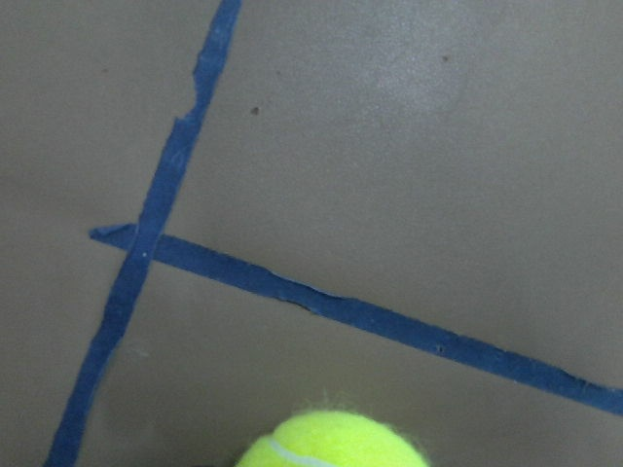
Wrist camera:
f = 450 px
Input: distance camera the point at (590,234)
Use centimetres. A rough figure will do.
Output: 17 centimetres.
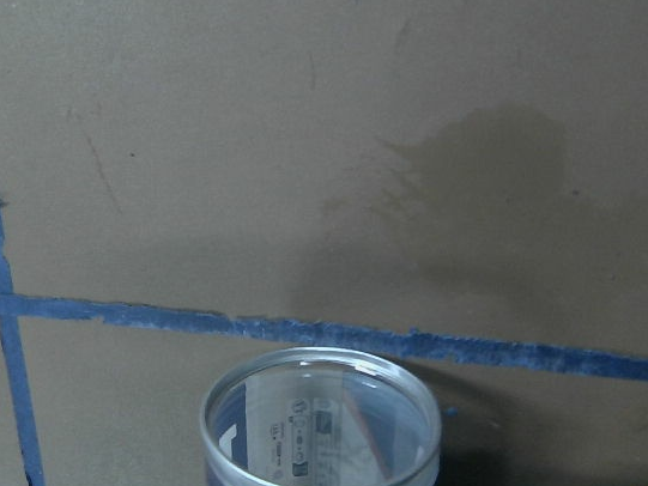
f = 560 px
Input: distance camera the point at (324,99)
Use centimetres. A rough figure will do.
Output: 19 centimetres.
